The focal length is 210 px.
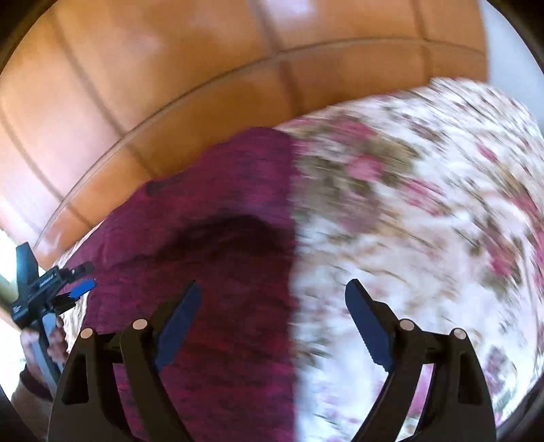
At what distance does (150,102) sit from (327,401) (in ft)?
1.844

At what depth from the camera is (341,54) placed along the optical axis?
321 millimetres

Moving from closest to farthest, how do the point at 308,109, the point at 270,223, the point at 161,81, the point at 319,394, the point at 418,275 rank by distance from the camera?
the point at 319,394
the point at 418,275
the point at 270,223
the point at 161,81
the point at 308,109

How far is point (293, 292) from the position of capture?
7.02 inches

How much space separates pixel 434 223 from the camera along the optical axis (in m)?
0.167

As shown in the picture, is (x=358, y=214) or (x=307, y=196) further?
(x=307, y=196)

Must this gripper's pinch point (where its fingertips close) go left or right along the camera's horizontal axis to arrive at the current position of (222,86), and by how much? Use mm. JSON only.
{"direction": "left", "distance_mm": 106}

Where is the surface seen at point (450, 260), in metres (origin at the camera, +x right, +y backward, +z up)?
(0.163, -0.138, -0.030)

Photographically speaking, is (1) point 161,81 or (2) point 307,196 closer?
(2) point 307,196

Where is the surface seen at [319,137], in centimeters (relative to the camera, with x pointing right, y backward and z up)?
(7.6, -31.1, 14.8)

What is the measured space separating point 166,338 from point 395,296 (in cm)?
16.3

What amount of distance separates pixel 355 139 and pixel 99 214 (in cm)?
76.6

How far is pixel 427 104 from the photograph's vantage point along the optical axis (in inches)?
10.81

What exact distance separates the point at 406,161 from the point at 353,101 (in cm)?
21.0

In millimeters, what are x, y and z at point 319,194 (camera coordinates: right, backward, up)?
(56, -243, 40)

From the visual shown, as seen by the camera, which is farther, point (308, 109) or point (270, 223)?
point (308, 109)

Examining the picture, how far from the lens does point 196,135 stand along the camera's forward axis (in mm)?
431

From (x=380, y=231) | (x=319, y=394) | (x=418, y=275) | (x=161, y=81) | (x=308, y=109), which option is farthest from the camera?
(x=308, y=109)

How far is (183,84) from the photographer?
33.4 centimetres

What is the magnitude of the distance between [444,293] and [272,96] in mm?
458

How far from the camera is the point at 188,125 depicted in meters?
0.408

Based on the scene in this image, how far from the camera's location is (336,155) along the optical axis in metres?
0.275

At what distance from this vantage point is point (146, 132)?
392mm

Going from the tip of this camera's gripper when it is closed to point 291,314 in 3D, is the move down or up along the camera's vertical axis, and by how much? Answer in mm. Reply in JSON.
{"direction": "down", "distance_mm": 36}

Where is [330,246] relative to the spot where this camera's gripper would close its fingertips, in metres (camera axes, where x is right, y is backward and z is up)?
(0.056, -0.067, 0.019)

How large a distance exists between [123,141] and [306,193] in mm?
468

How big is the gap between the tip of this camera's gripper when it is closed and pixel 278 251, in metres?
0.080
